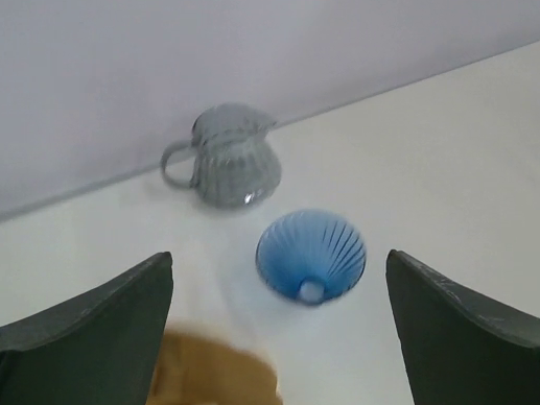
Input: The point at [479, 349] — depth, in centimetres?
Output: 7.8 cm.
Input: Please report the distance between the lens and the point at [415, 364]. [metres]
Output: 0.117 m.
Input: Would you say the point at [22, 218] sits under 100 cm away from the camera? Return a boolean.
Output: True
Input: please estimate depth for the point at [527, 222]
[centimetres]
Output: 44.6 cm.
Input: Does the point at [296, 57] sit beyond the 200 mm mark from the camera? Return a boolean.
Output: True
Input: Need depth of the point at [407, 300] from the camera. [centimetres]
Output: 12.4 cm.
